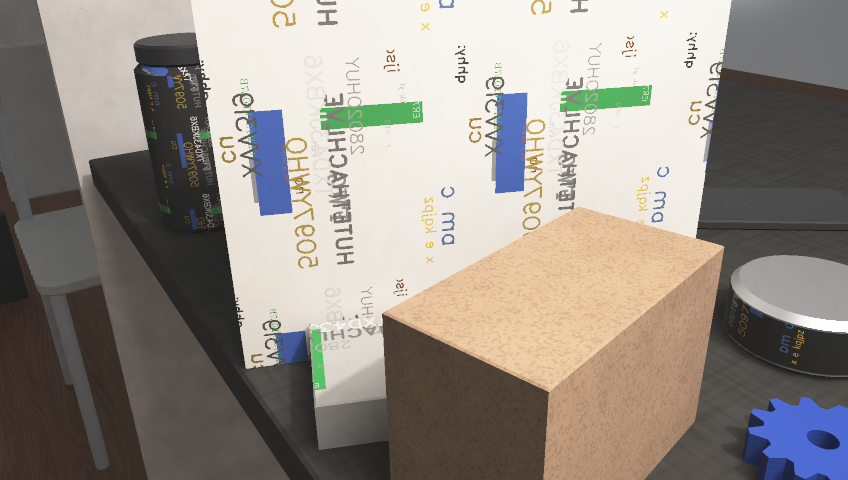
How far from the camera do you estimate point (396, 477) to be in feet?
0.95

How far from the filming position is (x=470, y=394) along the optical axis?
0.24m

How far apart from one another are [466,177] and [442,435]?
0.507 feet

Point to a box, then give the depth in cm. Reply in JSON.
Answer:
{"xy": [553, 356], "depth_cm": 23.2}

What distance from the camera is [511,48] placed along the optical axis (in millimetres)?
350

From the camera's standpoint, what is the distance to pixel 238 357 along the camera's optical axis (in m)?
0.41

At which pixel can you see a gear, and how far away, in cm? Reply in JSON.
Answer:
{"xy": [798, 441], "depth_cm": 30.8}

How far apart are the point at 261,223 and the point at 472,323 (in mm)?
152

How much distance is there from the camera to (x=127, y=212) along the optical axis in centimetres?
61.2

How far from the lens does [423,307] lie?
0.26 metres

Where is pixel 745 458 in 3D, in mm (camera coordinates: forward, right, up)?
(319, 144, -98)

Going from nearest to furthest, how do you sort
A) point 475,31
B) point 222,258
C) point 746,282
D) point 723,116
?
point 475,31 < point 746,282 < point 222,258 < point 723,116

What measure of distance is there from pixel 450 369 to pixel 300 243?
0.494 feet

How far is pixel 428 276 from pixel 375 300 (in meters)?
0.03

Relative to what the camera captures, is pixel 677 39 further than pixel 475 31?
Yes

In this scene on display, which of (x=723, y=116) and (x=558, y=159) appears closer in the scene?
(x=558, y=159)

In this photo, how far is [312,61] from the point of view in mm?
334

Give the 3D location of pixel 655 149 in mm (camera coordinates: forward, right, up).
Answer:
(389, 126, 49)

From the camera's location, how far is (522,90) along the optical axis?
360 millimetres
